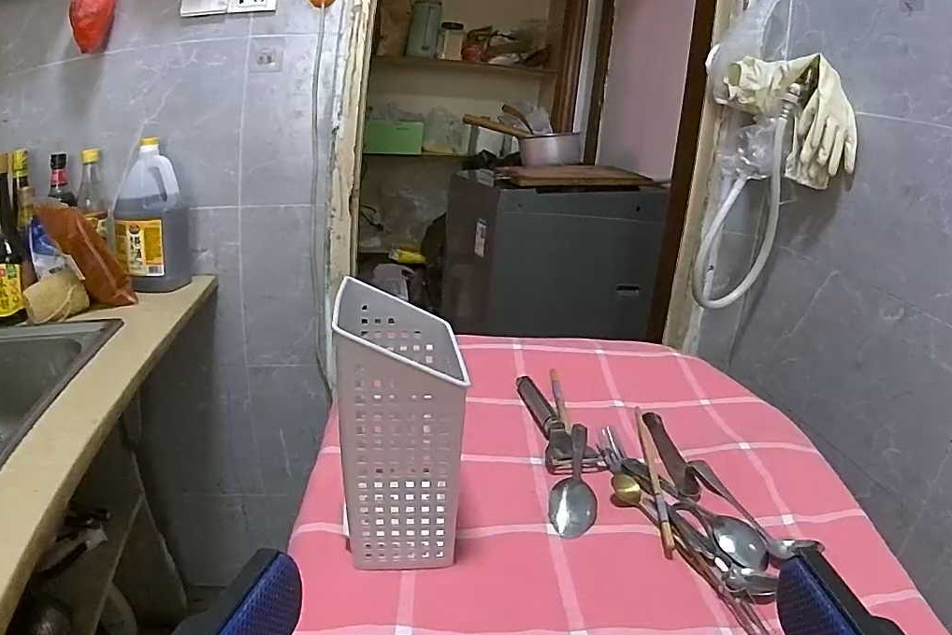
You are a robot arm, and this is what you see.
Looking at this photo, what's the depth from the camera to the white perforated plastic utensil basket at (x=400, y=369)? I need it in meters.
0.302 m.

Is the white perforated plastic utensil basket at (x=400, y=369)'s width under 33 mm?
No.

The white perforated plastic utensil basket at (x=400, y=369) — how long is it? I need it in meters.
0.188 m.

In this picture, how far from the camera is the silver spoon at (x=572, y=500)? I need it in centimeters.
43.9 cm.

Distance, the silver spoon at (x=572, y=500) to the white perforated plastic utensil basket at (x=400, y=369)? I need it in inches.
7.7 in.

